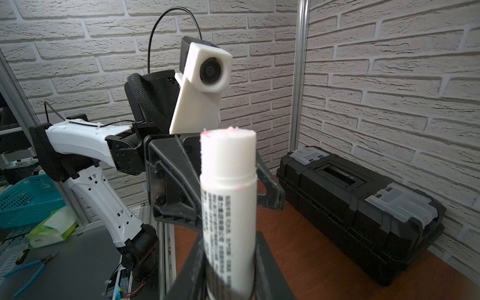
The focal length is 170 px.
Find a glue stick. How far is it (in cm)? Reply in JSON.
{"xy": [229, 170], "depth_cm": 6.0}
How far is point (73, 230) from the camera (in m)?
0.672
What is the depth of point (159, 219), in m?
0.156
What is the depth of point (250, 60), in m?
0.737
